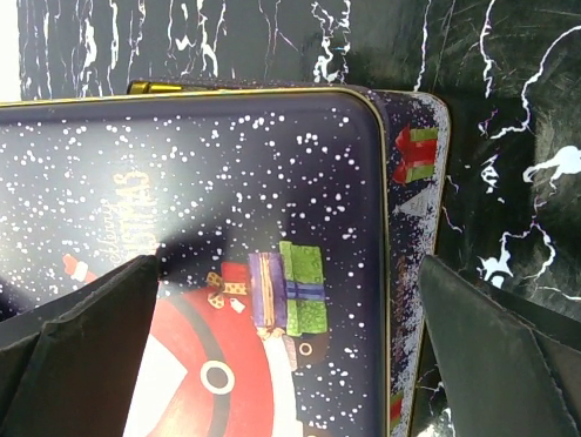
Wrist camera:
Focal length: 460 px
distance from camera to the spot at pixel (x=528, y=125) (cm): 15.7
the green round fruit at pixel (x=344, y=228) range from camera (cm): Green round fruit not visible
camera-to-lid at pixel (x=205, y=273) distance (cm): 14.8
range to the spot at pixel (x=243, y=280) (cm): 14.4
